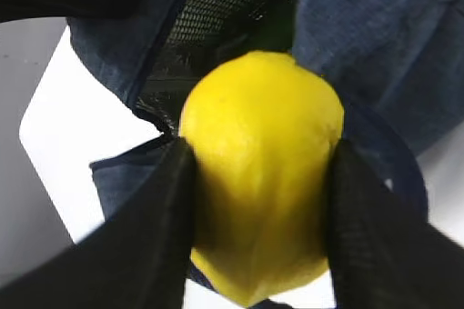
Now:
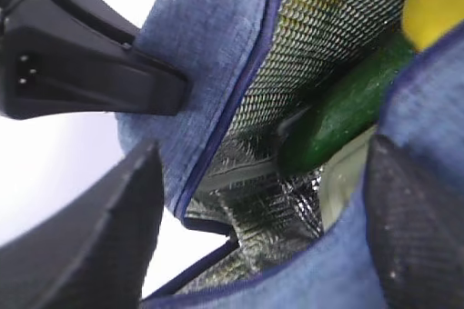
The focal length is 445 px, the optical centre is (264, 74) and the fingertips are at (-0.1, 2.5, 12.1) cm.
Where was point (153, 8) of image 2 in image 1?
out of view
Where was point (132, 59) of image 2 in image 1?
out of view
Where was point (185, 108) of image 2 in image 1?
[134, 14]
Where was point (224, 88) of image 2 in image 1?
out of view
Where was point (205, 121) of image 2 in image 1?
[152, 25]
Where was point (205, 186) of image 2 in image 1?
[148, 87]
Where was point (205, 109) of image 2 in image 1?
[152, 14]
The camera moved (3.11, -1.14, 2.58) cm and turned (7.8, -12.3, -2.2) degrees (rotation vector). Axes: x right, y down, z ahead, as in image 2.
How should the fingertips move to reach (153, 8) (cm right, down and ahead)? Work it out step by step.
In image 1: out of view, so can't triangulate
Depth by eye ≈ 18.0 cm
Right of the camera = (x - centre x) × depth / focal length = (153 - 264) × 18.0 / 445 = -4.5 cm
Down from the camera = (y - centre y) × depth / focal length = (8 - 74) × 18.0 / 445 = -2.7 cm
Offset = (right, down, depth) - fingertips = (-4.5, -2.7, 18.0) - (-0.1, 2.5, 12.1) = (-4.4, -5.2, 5.9) cm
Between the fingers? no
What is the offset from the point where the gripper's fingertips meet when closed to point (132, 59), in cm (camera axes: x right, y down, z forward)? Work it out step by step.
In image 1: out of view, so can't triangulate
Depth by eye ≈ 18.1 cm
Right of the camera = (x - centre x) × depth / focal length = (132 - 264) × 18.1 / 445 = -5.4 cm
Down from the camera = (y - centre y) × depth / focal length = (59 - 74) × 18.1 / 445 = -0.6 cm
Offset = (right, down, depth) - fingertips = (-5.4, -0.6, 18.1) - (-0.1, 2.5, 12.1) = (-5.3, -3.1, 6.0) cm
Between the fingers? no
